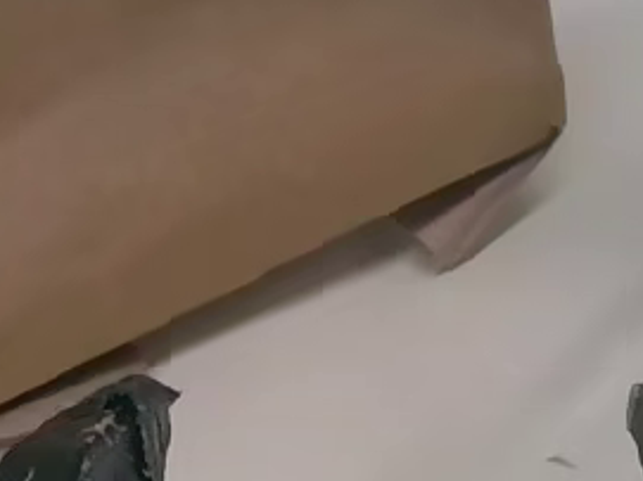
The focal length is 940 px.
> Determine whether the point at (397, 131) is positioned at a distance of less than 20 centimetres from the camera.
No.
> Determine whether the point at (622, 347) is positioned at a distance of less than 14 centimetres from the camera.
No.
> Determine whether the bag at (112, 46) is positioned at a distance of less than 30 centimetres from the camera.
Yes.
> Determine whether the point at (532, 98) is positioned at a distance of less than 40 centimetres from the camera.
Yes.
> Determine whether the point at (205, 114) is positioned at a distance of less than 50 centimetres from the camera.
Yes.
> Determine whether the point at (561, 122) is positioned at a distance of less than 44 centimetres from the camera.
Yes.
